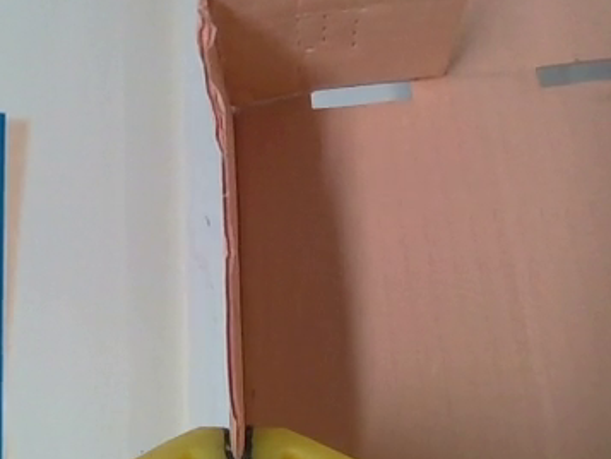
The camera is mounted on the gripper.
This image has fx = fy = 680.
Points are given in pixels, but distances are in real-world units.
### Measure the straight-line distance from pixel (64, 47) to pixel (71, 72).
21 mm

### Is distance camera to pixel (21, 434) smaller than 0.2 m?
No

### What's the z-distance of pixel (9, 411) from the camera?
459 mm

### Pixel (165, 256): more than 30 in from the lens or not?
No

